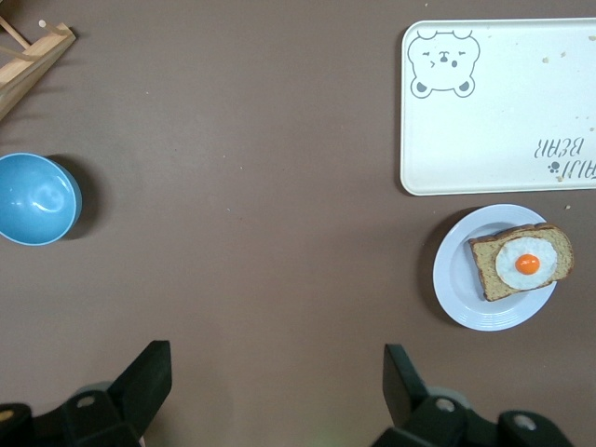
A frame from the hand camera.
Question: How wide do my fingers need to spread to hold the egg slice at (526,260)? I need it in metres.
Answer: 0.099 metres

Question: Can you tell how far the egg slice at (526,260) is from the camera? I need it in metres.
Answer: 0.572 metres

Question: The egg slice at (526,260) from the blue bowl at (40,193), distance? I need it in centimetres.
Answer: 77.1 centimetres

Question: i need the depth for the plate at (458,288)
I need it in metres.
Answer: 0.617 metres

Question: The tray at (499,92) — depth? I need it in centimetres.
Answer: 57.7 centimetres

